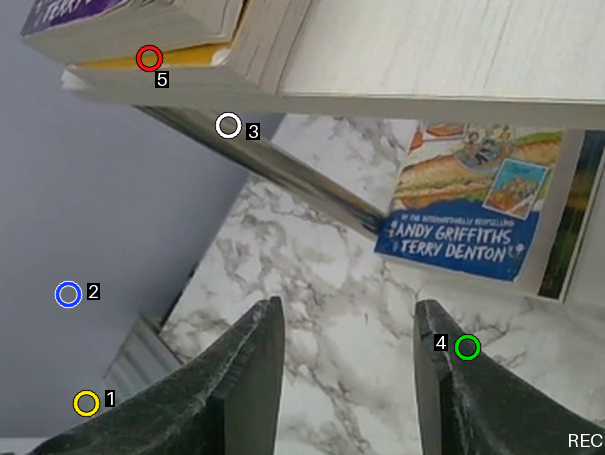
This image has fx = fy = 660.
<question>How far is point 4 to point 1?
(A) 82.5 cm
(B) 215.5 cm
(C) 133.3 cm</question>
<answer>A</answer>
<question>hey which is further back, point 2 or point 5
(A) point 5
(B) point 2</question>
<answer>B</answer>
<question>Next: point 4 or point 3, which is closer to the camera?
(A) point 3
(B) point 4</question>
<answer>B</answer>
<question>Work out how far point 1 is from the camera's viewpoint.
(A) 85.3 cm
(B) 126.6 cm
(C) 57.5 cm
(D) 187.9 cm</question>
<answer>A</answer>
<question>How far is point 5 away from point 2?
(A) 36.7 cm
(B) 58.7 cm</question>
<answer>B</answer>
